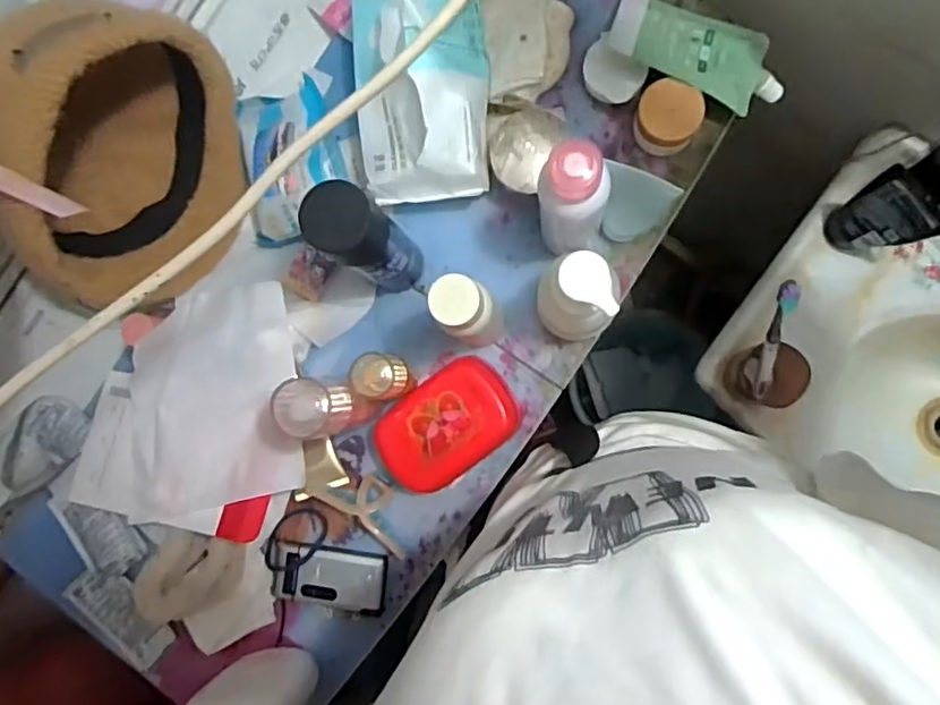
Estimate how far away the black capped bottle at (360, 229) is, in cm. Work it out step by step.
Edges: (303, 198), (422, 273)
Physical span: about 11.6 cm
Apparent span = sqrt((422 - 303)^2 + (273 - 198)^2) = 141 px
Focal length: about 670 px
Distance = focal length * physical span / apparent span = 670 * 11.6 / 141 = 55.1 cm
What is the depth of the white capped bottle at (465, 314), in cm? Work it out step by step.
Edges: (428, 310), (501, 310)
Physical span: about 5.8 cm
Apparent span = 501 - 428 = 73 px
Distance = focal length * physical span / apparent span = 670 * 5.8 / 73 = 53.2 cm
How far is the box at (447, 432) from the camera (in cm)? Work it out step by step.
Edges: (387, 472), (505, 381)
Physical span: about 13.4 cm
Apparent span = sqrt((505 - 387)^2 + (472 - 381)^2) = 149 px
Distance = focal length * physical span / apparent span = 670 * 13.4 / 149 = 60.3 cm
